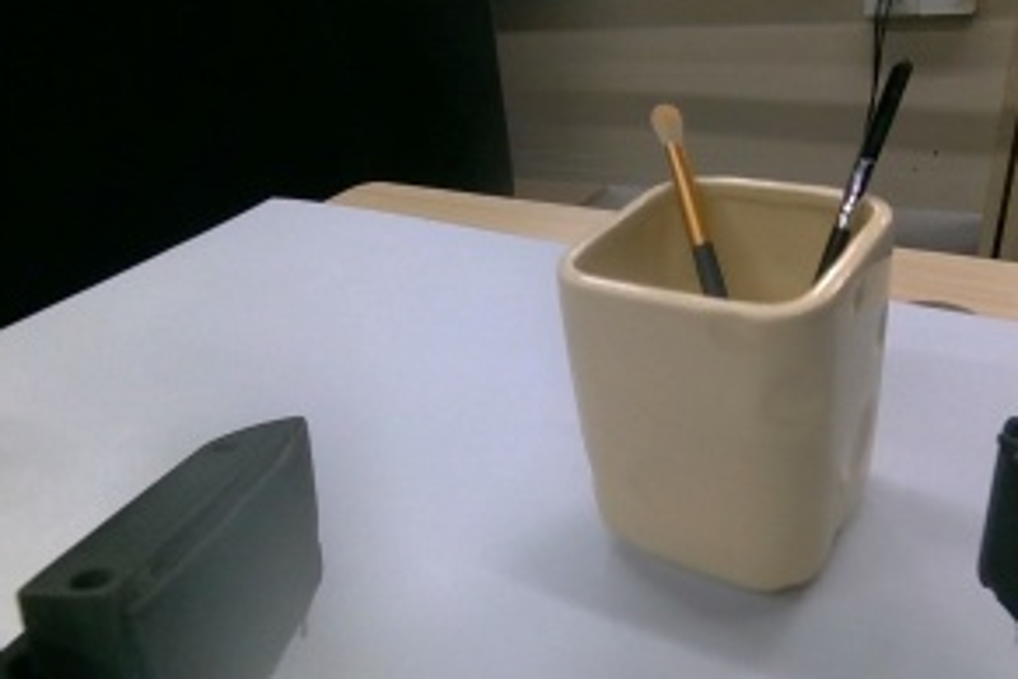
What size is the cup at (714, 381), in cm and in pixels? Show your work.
Physical span ~ 13.1 cm
Edges: (697, 569), (734, 179)
Span in pixels = sqrt((734 - 697)**2 + (569 - 179)**2) = 392 px
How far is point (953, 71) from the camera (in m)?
1.286
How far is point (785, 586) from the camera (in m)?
0.244
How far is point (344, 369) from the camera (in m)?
0.408
